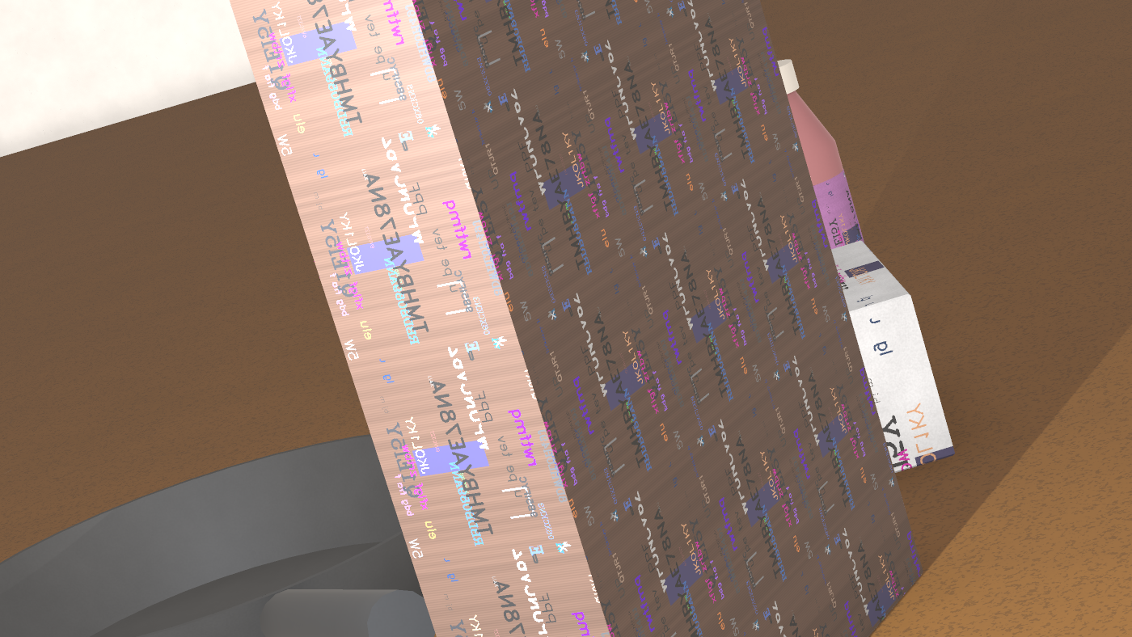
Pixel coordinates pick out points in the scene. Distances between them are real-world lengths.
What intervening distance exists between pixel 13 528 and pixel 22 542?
4.1 centimetres

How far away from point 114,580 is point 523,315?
501 mm

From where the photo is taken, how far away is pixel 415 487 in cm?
76.1

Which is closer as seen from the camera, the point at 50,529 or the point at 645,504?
the point at 645,504

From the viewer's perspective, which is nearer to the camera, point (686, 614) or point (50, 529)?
point (686, 614)

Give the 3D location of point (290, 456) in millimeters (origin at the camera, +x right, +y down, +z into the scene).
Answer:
(-123, 61, 1207)

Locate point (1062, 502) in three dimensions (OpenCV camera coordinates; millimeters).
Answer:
(177, 65, 964)

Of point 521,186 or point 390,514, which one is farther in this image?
point 390,514

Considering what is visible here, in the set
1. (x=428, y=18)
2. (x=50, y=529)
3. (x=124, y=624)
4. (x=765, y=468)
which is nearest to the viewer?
(x=428, y=18)

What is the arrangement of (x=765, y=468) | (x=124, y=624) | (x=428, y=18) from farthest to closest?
1. (x=124, y=624)
2. (x=765, y=468)
3. (x=428, y=18)

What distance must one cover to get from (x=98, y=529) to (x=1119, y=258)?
1.624 feet

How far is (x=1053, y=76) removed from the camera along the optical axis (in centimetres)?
184.9

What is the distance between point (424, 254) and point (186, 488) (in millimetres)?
501

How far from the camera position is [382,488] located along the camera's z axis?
118.0cm

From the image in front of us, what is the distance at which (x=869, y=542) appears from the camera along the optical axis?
0.900 metres

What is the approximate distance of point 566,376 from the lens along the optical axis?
2.457 feet

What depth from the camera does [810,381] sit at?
0.881 metres

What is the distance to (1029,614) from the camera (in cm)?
86.5

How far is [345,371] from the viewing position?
158.6 cm

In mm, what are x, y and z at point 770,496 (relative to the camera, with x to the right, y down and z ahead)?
(64, 56, 843)

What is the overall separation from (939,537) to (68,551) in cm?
41.3

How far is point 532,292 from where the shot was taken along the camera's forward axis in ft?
2.429

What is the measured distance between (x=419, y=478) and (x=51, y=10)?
3153 millimetres
